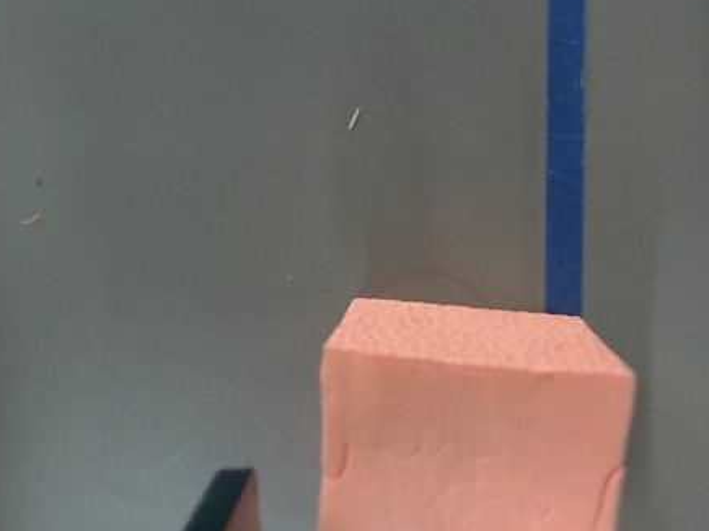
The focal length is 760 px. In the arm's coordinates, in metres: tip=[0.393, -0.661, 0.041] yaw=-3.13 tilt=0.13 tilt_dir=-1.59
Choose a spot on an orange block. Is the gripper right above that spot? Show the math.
Orange block: pixel (476, 424)
Where the gripper would land: (483, 483)
Gap right in the image: about -0.002 m
Gap up in the image: about 0.017 m
Image right, in the arm's axes = (cos(yaw), sin(yaw)) = (cos(-3.13), sin(-3.13)) = (-1.000, -0.012)
Image up, in the arm's axes = (-sin(yaw), cos(yaw)) = (0.012, -1.000)
Move = gap right * image right + gap up * image up = -0.002 * (-1.000, -0.012) + 0.017 * (0.012, -1.000) = (0.002, -0.017) m
New position = tip + move = (0.393, -0.661) + (0.002, -0.017) = (0.395, -0.678) m
Distance to move = sqrt(0.002^2 + (-0.017)^2) = 0.017 m
Lined up (within 0.02 m)? 0.017 < 0.02, so yes
